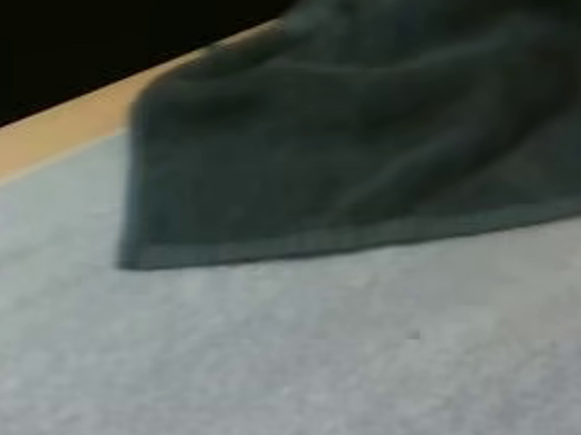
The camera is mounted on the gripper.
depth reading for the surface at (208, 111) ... 50.5 cm
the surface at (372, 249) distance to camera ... 45.1 cm
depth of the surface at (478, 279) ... 43.4 cm
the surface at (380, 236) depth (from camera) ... 45.1 cm
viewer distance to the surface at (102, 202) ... 47.8 cm
